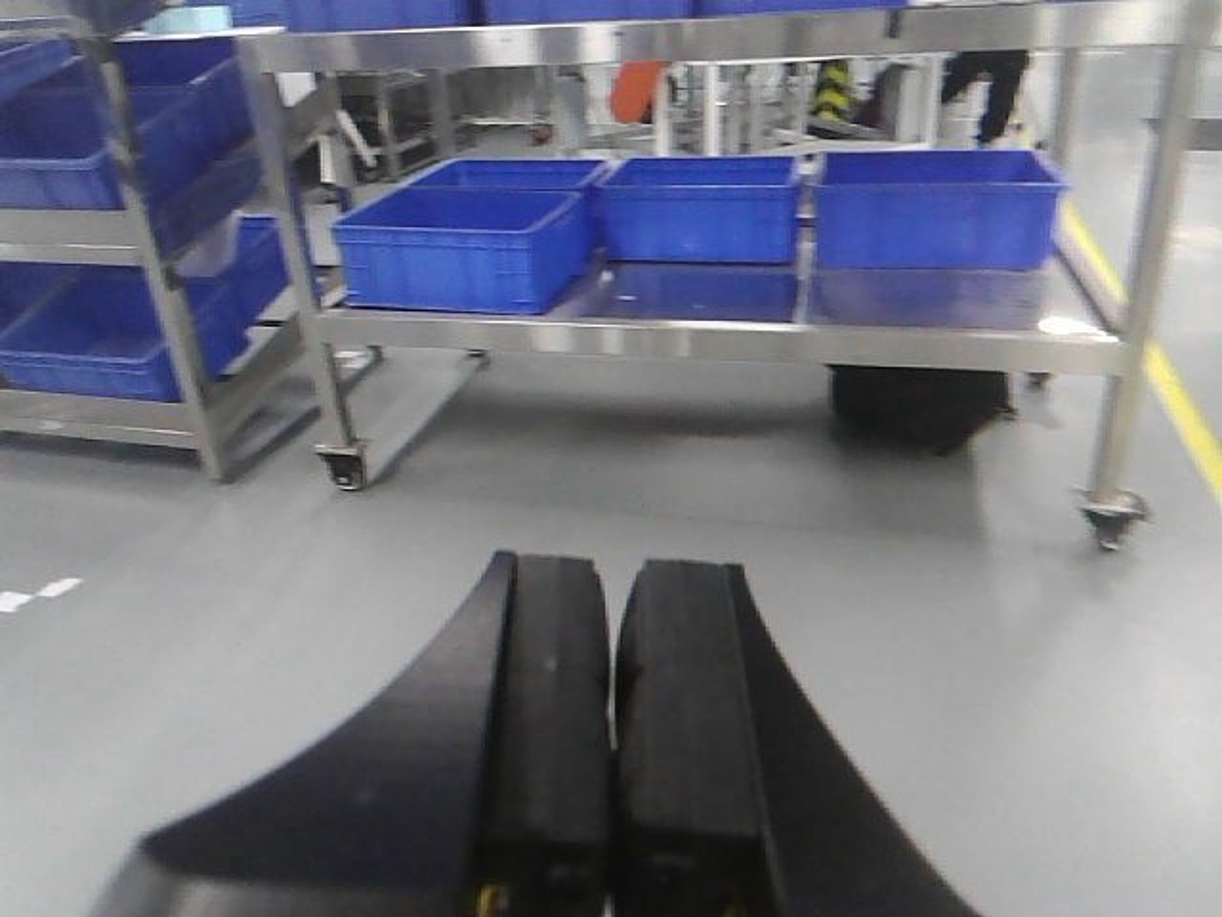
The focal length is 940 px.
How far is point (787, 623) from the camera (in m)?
1.49
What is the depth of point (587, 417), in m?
2.21
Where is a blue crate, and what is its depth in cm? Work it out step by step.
Location: (944, 209)
Edges: (816, 209), (1056, 209)
Apparent size = 1056 - 816 = 240 px
Actual size ≈ 43.2 cm
Depth = focal length * actual size / apparent size = 940 * 43.2 / 240 = 169.2 cm
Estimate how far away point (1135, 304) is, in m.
1.34
